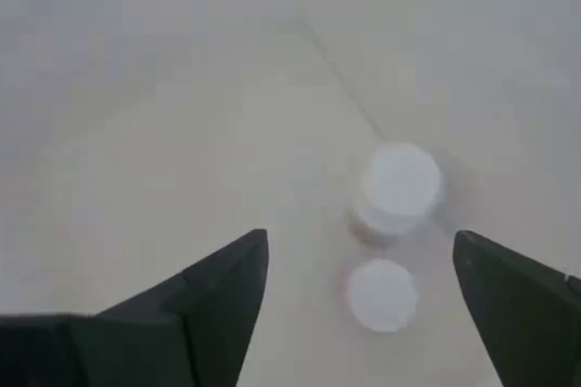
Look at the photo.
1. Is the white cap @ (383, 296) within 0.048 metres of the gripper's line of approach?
Nope.
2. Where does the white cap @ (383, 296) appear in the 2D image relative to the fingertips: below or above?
Below.
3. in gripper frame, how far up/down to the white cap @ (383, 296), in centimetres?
Down by 6.5 centimetres.
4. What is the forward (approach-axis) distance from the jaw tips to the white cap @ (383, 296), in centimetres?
6.4 centimetres.
